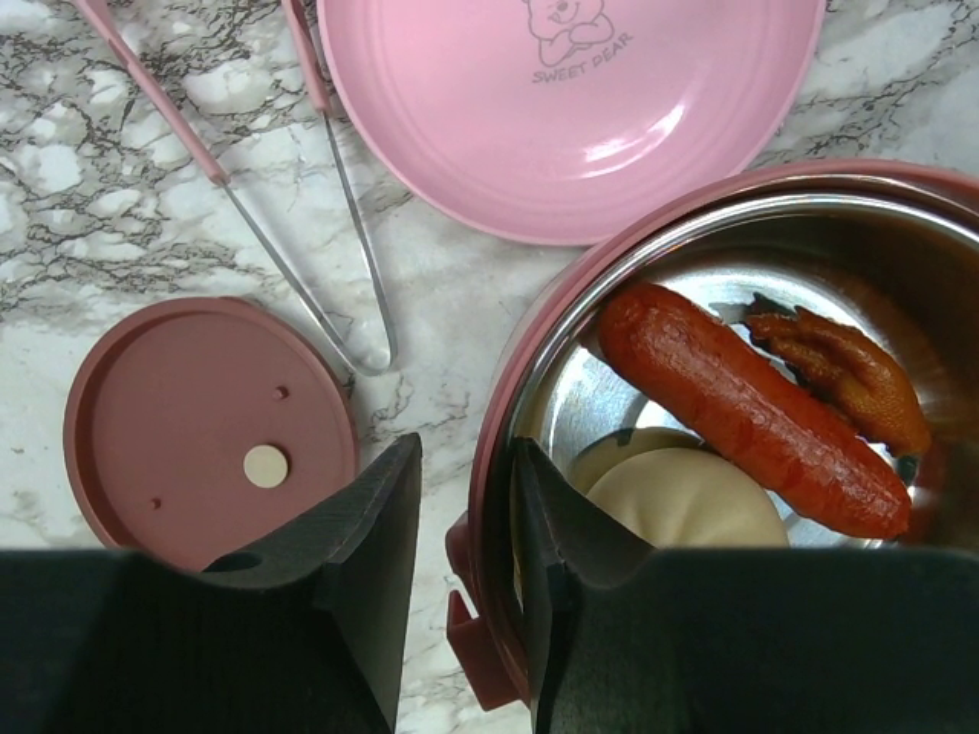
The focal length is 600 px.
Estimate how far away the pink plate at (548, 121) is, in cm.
24.1
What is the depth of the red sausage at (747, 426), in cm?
14.7
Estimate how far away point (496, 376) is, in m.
0.28
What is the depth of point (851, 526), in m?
0.15
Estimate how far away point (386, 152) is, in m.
0.25
